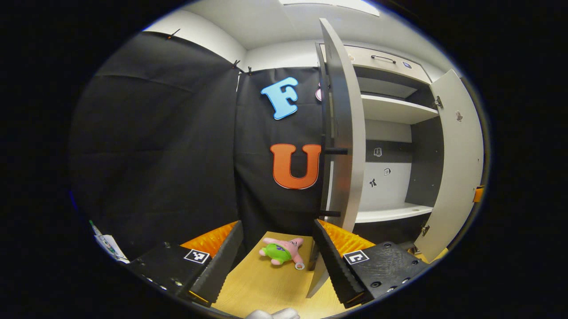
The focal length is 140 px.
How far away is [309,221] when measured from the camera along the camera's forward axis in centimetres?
79.9

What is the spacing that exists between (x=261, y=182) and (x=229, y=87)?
2.314 ft

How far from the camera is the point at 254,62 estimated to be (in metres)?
0.997

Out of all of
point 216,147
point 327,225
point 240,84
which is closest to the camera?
point 327,225

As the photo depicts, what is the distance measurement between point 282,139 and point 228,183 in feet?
1.411

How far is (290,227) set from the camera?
0.821 metres

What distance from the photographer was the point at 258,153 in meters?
0.837

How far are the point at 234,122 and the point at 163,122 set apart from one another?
488 mm

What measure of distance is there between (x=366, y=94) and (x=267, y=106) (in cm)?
59.8

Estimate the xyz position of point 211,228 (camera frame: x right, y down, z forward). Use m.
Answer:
(-0.389, 0.419, 0.626)

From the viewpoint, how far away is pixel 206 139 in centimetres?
62.9

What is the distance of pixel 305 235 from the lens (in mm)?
805

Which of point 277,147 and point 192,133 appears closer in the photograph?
point 192,133

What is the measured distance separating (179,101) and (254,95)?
1.725 ft

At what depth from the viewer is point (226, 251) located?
0.267 feet

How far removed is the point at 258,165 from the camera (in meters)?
0.836

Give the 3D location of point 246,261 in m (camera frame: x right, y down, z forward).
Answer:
(-0.158, 0.490, 0.455)

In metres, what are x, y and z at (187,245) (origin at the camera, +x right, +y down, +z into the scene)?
(-0.069, 0.070, 0.069)

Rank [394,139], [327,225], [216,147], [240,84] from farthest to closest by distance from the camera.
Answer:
[240,84], [216,147], [394,139], [327,225]

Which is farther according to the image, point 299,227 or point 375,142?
point 299,227

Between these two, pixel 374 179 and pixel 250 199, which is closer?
pixel 374 179

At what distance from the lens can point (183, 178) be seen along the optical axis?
50.9 centimetres

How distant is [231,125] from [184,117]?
12.69 inches
